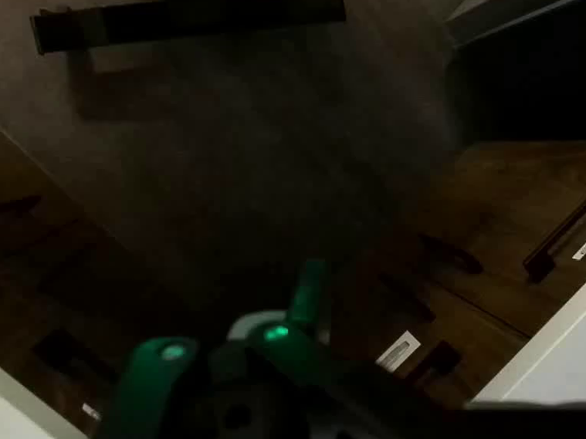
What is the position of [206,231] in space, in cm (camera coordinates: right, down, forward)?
(-20.4, 3.0, 141.5)

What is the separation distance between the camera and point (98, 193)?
1.38 meters

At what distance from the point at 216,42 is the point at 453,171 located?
642mm

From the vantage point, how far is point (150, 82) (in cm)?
136.9

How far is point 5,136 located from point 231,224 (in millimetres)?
510

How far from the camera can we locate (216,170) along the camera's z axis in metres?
1.40

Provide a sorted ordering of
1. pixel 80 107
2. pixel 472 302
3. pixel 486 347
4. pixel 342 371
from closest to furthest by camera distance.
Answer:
1. pixel 342 371
2. pixel 486 347
3. pixel 472 302
4. pixel 80 107

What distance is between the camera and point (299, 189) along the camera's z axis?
1432 mm

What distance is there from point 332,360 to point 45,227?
0.97 metres

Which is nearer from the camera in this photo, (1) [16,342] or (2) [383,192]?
(1) [16,342]

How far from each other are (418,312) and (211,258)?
0.67 m

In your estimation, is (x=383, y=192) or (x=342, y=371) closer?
(x=342, y=371)

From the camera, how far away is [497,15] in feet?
4.14

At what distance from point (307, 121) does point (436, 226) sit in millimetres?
465

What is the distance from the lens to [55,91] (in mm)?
1346

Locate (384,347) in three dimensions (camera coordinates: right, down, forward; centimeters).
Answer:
(14.5, 20.2, 87.9)

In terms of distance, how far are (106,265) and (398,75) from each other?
2.734ft

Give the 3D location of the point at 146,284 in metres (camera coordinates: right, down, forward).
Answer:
(-0.296, 0.134, 1.219)

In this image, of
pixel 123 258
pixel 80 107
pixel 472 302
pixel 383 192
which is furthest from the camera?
pixel 383 192

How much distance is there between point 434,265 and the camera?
0.98 metres

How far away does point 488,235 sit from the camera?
944 millimetres

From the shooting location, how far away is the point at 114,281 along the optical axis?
1.06 m

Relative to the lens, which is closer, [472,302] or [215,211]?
[472,302]
